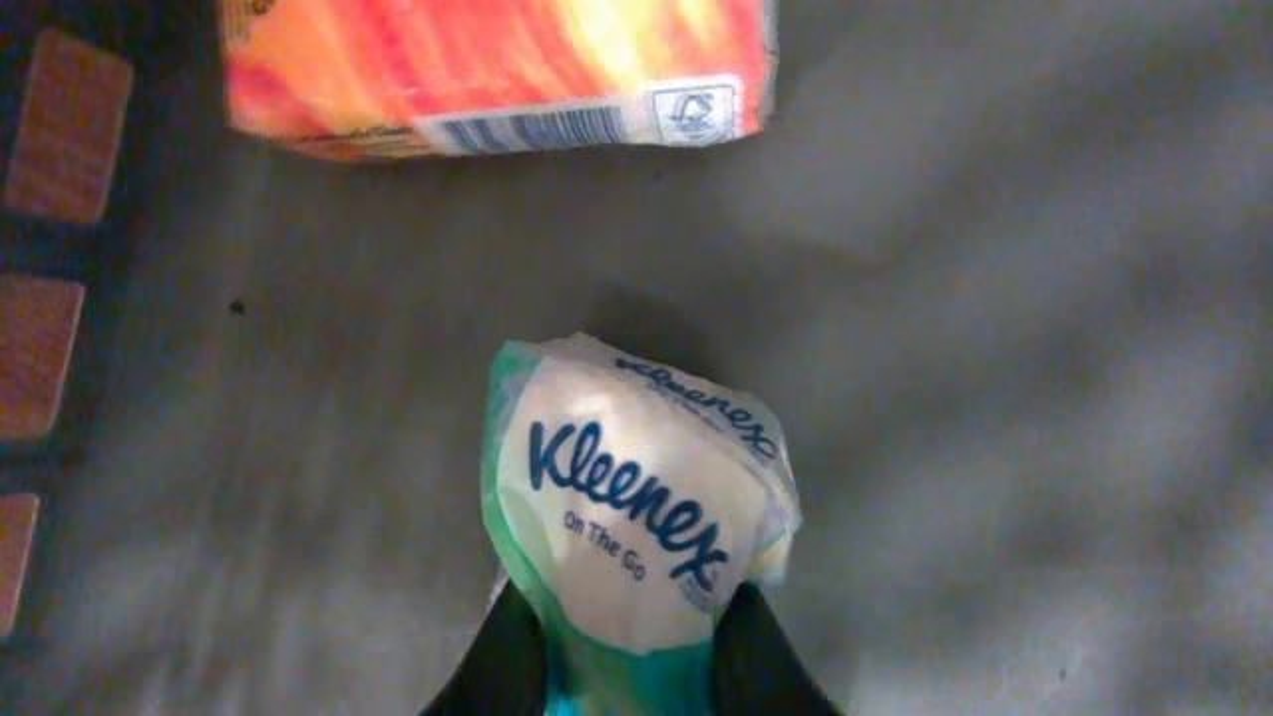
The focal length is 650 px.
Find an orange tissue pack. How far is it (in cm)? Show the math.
Location: (364, 78)
Opposite edges: (227, 80), (772, 80)
Size in pixels = 772 - 227 = 545 px
Physical size ~ 7.4 cm
Distance from the camera = focal length * physical size / size in pixels = 650 * 7.4 / 545 = 8.8 cm
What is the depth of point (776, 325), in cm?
10.0
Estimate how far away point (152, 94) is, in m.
0.104
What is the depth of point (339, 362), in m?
0.115
